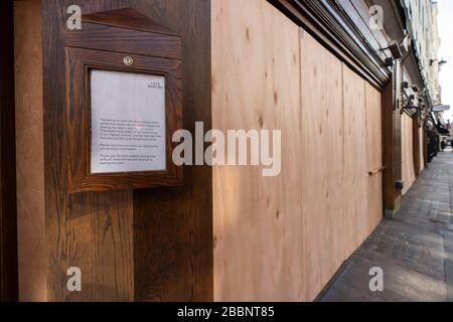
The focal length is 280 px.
the wooden frame of case at 83,113 actual length: 50.5 centimetres
the white printed notice at 127,122 - width: 23.8 centimetres
width of the wooden frame of case at 83,113: 35.6 centimetres
